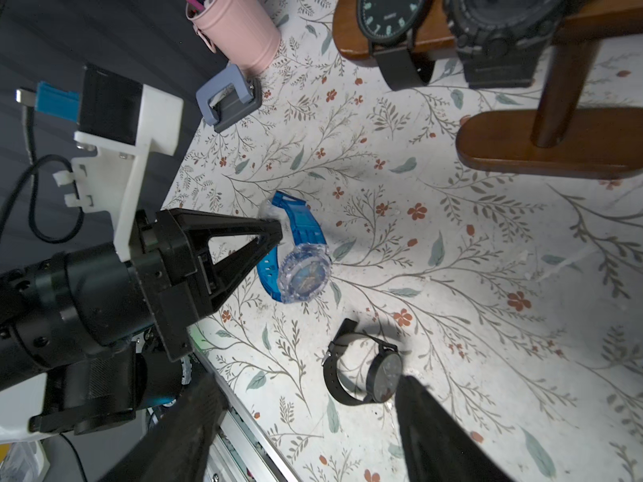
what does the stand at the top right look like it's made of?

dark brown wood

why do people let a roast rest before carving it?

resting lets the juices settle back into the meat so less runs out when it's cut.

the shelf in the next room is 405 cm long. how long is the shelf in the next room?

405 cm

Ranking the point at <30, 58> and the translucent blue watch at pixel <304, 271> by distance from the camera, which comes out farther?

the point at <30, 58>

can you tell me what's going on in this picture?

a black robot gripper is reaching over a blue watch on a floral-patterned table, with another watch lying nearby and more on a wooden stand.

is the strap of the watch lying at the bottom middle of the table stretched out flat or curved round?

it's curved round into a loop.

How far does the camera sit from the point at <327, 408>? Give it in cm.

27 cm

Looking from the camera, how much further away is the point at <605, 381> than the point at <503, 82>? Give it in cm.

5 cm

